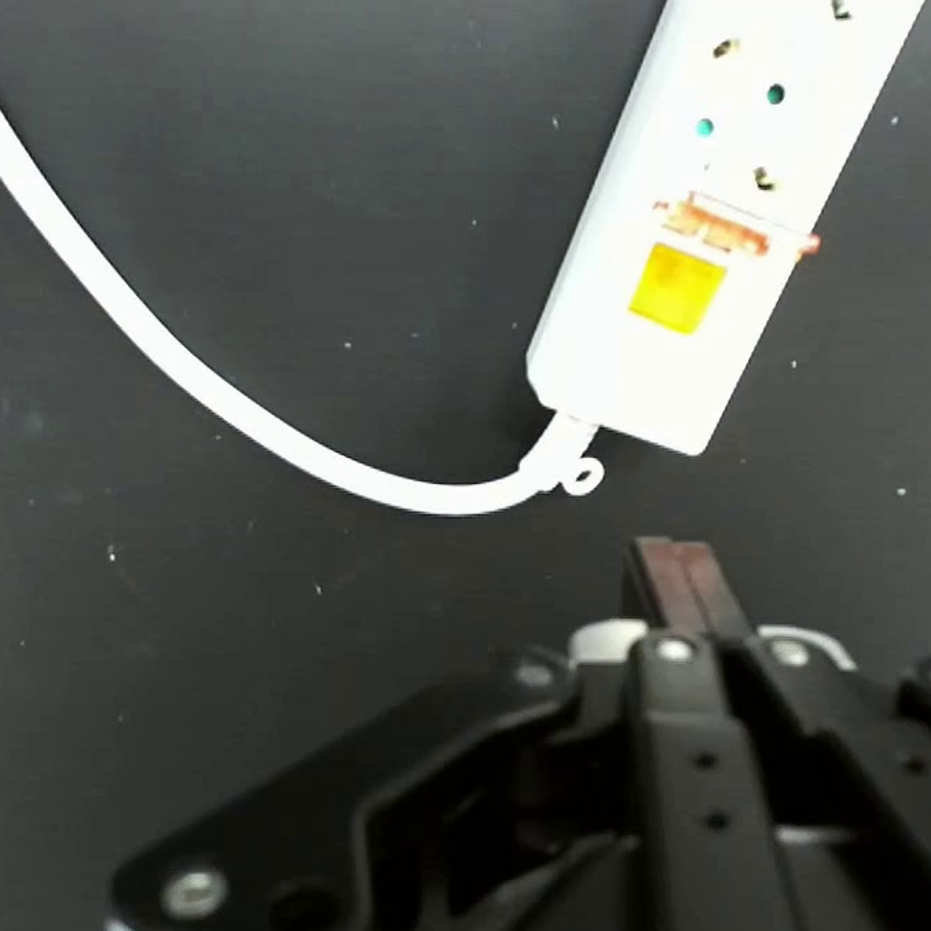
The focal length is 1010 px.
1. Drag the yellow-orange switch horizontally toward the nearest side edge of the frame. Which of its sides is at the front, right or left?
right
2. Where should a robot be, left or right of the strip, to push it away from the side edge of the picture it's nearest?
right
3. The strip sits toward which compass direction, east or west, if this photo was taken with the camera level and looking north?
east
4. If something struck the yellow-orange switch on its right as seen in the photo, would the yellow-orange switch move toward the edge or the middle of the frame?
the middle
